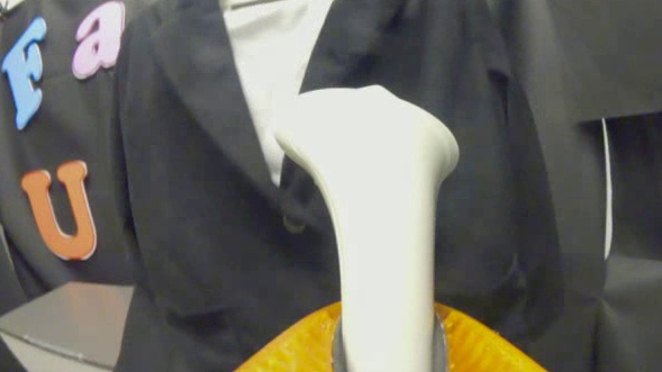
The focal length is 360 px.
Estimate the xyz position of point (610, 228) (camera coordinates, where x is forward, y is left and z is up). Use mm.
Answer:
(691, -676, -139)

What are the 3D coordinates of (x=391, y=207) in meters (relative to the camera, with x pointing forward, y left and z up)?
(0.123, -0.021, -0.009)

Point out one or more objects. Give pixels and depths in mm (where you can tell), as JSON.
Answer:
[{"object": "grey cabinet", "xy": [72, 334]}, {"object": "dark jacket", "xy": [205, 199], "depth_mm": 290}, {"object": "garment steamer", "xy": [379, 244], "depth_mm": 119}]

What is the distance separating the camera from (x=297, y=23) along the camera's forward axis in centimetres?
29.8

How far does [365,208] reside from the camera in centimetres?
12.5

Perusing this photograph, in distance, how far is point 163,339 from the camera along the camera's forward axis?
14.00 inches

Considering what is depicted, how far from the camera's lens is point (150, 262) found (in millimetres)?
307

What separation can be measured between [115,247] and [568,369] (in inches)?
51.35

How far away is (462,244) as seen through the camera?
27.6cm

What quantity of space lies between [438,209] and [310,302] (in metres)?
0.14

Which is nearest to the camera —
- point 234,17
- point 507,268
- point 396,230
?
point 396,230

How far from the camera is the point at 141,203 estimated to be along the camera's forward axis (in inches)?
12.16

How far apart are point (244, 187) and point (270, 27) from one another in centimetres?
16.6

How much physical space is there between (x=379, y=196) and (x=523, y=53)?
0.84 m

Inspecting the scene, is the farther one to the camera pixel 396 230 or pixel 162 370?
pixel 162 370

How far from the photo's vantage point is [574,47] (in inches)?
23.15

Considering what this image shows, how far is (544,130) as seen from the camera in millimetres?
739

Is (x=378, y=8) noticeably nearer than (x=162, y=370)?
Yes
